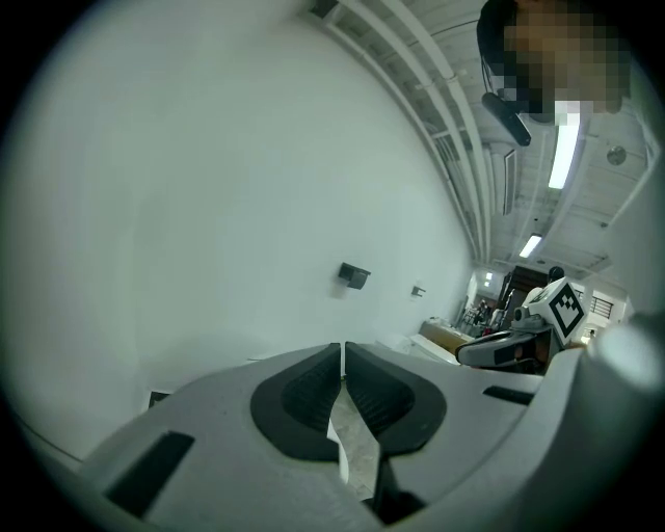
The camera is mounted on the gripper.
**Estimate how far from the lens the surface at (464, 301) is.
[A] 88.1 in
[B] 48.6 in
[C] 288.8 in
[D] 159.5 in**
D

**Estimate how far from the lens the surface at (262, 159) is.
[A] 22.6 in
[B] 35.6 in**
A

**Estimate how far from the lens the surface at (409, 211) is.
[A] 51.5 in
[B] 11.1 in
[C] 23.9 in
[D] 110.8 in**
A

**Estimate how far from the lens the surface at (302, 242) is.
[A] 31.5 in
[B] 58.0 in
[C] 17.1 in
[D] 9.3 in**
A

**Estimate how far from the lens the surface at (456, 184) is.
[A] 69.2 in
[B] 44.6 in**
A

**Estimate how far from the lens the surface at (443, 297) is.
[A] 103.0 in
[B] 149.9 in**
A

